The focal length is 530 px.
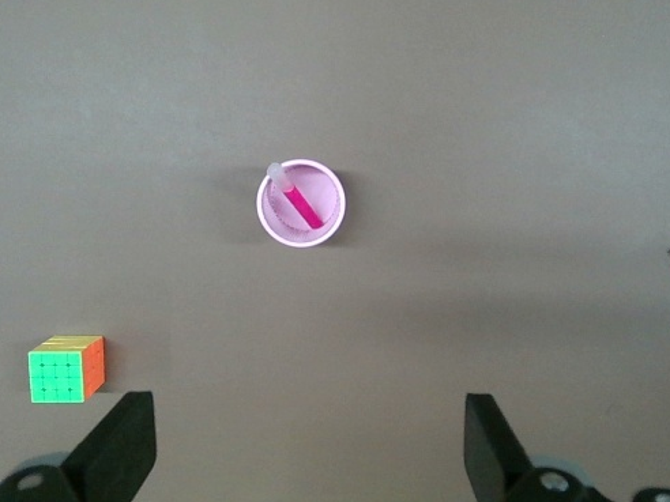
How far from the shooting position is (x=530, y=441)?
0.690 metres

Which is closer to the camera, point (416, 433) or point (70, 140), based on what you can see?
point (70, 140)

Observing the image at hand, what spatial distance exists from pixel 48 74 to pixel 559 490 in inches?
26.79

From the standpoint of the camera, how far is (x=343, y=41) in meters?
0.610

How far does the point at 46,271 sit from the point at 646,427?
2.582ft

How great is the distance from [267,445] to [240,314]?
17.3cm

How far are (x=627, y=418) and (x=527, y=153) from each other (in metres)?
0.373

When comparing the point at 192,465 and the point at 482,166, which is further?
the point at 192,465

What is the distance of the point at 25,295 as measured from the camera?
645 millimetres

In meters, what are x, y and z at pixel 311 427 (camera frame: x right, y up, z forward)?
(-0.030, -0.224, 0.679)

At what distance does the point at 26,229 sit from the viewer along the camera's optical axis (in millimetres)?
634

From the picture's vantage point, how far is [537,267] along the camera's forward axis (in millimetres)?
657

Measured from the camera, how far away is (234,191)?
0.634 metres

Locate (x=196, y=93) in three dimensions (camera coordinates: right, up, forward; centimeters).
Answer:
(-16.3, 18.7, 61.6)

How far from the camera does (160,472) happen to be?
68.3cm

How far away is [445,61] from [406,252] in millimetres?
234

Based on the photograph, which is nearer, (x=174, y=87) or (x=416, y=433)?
(x=174, y=87)

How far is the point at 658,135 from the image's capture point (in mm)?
636

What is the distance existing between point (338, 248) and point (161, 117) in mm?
262

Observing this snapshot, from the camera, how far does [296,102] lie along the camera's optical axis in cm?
62.0

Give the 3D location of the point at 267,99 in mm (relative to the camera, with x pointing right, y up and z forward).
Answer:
(-80, 179, 619)
